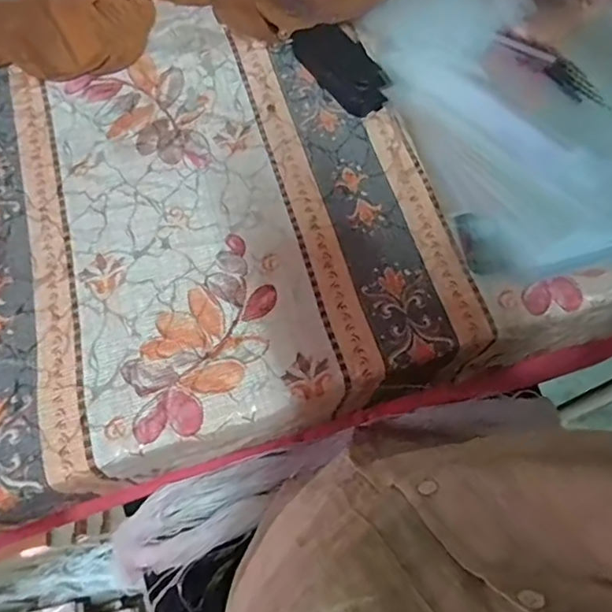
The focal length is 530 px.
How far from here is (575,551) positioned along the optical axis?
23.1 cm

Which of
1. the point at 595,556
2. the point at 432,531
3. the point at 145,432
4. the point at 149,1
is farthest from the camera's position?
the point at 149,1

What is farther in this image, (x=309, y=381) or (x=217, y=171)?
(x=217, y=171)

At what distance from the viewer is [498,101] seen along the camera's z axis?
46.3 cm

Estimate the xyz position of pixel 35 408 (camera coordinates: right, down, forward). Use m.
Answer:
(-0.196, 0.073, 0.390)

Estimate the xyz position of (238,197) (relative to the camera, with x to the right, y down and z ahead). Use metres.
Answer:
(-0.060, -0.097, 0.467)

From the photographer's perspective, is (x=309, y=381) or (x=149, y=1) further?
(x=149, y=1)

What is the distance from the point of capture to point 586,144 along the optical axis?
44.0 cm

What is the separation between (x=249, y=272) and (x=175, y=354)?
0.089 meters

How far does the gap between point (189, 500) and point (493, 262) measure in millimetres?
357

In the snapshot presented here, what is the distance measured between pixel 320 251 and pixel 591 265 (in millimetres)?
220

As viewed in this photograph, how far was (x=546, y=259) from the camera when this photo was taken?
0.432 m

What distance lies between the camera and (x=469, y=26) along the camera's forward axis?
1.630 ft

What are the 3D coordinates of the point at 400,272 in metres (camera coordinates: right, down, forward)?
(0.078, -0.028, 0.438)

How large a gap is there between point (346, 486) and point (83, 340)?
22.7cm

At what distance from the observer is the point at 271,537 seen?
0.426 metres

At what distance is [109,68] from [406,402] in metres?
0.457

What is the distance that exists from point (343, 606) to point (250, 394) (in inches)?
7.35

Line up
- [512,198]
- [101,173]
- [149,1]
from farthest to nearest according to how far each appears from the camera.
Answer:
[149,1] > [101,173] > [512,198]

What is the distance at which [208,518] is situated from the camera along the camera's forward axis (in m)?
0.512

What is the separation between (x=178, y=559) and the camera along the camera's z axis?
1.650 feet

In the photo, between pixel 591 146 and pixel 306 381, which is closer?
pixel 306 381

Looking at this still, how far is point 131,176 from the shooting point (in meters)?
0.473
